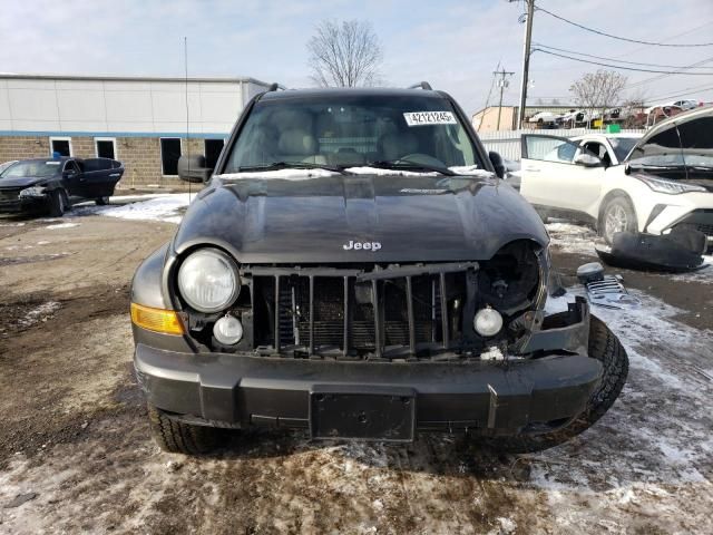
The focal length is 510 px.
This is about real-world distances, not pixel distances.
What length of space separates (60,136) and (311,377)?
87.3ft

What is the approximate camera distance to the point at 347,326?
6.55 ft

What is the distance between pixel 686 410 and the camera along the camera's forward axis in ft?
9.81

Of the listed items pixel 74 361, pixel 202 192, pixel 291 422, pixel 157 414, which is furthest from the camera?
pixel 74 361

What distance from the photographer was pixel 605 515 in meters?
2.15

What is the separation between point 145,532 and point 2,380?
2136 millimetres

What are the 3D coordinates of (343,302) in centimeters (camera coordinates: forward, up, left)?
(205, -14, 5)

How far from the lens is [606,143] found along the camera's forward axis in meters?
9.01

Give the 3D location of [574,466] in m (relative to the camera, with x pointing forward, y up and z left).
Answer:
(2.48, -0.97, -1.06)

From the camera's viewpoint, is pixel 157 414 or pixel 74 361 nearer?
pixel 157 414

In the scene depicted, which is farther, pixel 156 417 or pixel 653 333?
pixel 653 333

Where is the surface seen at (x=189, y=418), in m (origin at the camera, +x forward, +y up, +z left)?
(2.09, -0.62, 0.68)

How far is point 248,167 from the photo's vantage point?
3215mm

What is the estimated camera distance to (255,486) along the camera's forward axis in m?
2.35

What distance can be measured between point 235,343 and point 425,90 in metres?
2.67

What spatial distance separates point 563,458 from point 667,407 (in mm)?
955

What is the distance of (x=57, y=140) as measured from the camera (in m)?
24.0

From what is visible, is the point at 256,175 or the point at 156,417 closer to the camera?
the point at 156,417

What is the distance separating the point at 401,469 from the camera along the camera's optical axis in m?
2.47

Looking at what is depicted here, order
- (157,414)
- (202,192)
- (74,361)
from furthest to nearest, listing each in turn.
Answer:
(74,361) → (202,192) → (157,414)

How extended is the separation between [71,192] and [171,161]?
10.9 meters

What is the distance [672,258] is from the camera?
20.1ft

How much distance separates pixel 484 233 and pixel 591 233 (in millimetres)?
8104
